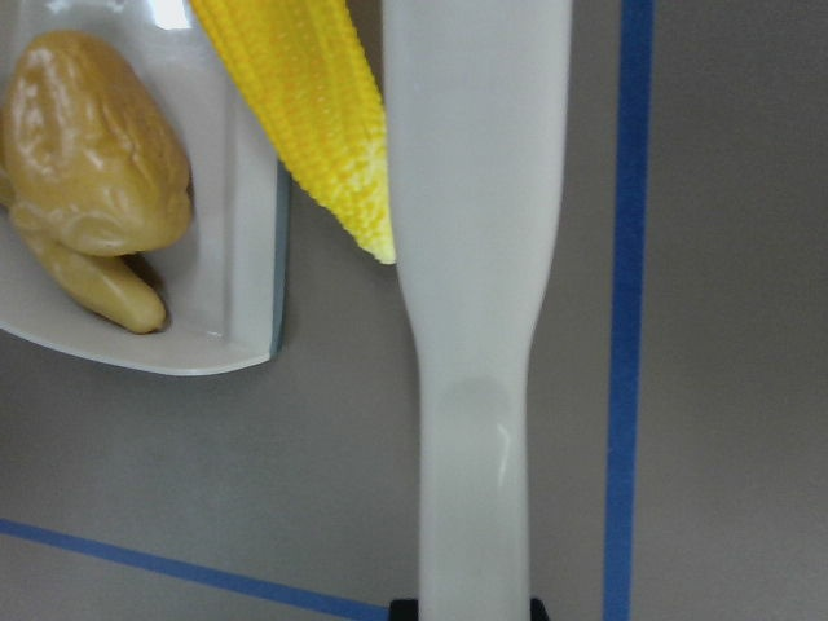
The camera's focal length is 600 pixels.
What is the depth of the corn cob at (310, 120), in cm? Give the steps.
Real size ≈ 4.5 cm
Edge pixels: (271, 143), (375, 83)
Size in pixels = √((375 − 271)² + (143 − 83)²) = 120 px
Depth = focal length × real size ÷ size in pixels = 600 × 4.5 ÷ 120 = 22.5 cm
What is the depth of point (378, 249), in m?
0.23
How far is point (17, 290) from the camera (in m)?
0.27
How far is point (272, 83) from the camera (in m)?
0.22
